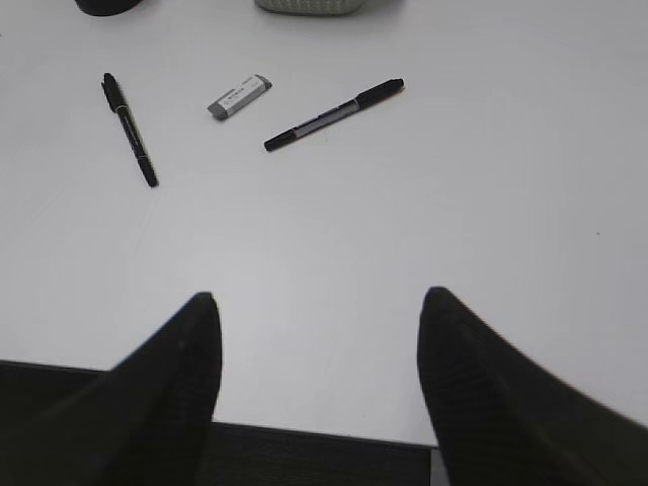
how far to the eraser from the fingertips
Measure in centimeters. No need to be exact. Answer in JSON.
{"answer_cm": 36}
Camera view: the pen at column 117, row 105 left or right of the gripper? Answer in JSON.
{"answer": "left"}
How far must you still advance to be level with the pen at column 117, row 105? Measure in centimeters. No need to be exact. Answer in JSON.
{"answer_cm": 36}
